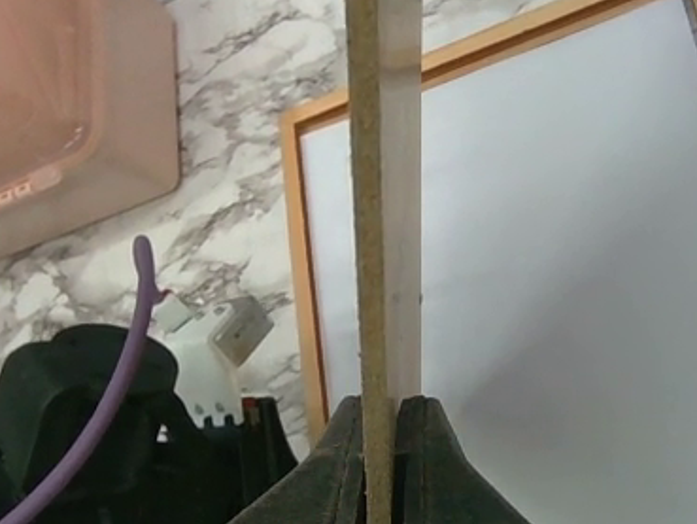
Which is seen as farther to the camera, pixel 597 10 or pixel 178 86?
pixel 178 86

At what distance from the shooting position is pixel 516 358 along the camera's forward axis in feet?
1.56

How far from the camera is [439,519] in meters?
0.08

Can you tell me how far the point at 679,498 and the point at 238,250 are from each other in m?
0.38

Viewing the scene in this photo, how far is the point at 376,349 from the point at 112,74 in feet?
1.86

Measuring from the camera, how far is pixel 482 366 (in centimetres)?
48.6

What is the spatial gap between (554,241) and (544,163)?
0.06 metres

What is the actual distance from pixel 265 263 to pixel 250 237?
0.096 ft

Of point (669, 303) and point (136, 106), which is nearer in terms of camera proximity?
point (669, 303)

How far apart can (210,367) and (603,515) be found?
0.25 metres

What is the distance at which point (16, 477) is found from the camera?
32.1 centimetres

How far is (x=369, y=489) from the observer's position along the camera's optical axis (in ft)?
0.30

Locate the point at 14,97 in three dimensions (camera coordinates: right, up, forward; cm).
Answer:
(-22.3, 10.9, 53.0)

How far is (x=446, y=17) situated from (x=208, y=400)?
341mm

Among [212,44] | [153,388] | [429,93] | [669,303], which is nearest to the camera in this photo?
[153,388]

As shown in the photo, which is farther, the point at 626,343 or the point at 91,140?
the point at 91,140

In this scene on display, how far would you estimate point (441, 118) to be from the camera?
1.816 ft

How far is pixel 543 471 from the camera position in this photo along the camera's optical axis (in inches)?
17.60

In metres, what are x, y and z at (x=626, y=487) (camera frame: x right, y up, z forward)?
(0.166, -0.134, 0.420)

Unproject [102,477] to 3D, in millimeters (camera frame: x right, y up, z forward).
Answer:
(-109, -96, 335)

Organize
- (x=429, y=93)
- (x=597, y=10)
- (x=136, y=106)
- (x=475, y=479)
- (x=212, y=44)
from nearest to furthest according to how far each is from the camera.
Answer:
(x=475, y=479)
(x=597, y=10)
(x=429, y=93)
(x=136, y=106)
(x=212, y=44)

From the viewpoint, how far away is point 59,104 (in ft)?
1.82

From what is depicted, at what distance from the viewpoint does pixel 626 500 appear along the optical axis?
1.371 feet
